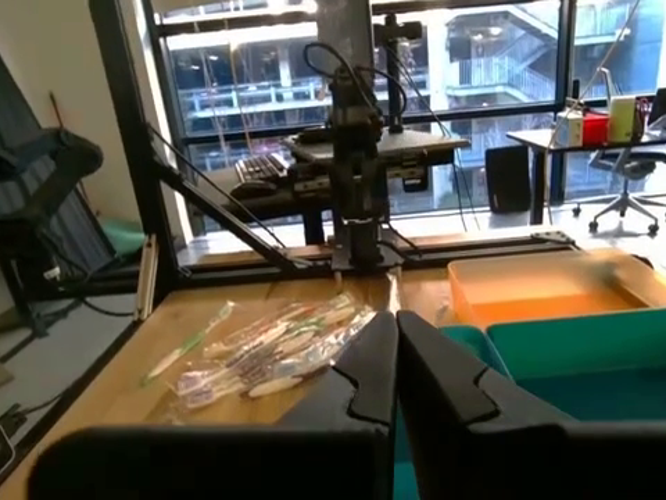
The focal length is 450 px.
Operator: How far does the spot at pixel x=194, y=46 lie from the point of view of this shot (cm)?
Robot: 338.1 centimeters.
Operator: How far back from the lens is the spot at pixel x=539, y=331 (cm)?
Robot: 46.0 centimeters.
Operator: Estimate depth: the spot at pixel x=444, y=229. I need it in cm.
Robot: 332.9 centimeters.
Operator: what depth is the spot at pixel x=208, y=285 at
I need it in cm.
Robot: 80.7 centimeters.
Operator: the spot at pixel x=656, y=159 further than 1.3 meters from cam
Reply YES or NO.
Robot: YES.
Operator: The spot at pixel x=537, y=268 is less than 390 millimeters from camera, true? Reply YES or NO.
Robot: NO.
